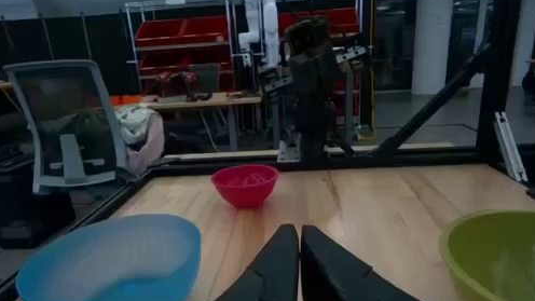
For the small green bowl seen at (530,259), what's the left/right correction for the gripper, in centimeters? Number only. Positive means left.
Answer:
-21
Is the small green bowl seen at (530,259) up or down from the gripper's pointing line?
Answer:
down
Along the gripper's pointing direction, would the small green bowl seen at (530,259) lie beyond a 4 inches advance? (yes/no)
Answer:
Yes.
